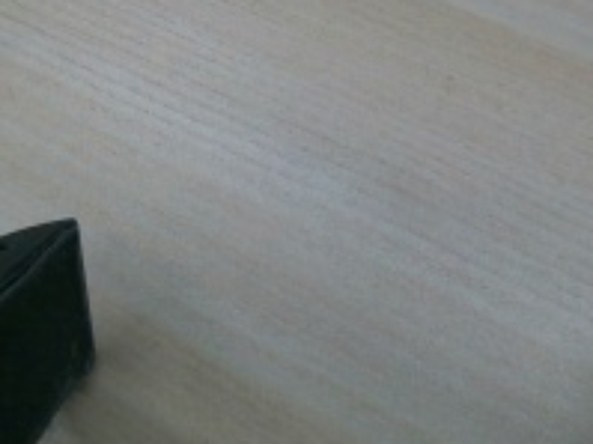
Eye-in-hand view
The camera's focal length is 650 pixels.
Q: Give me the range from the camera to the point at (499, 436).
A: 9.4 cm
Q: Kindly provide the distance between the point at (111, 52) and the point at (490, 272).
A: 8.2 cm
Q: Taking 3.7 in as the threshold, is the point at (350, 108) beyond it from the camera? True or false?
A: true
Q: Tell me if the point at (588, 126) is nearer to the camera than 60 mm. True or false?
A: false
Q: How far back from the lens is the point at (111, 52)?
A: 12.7 cm
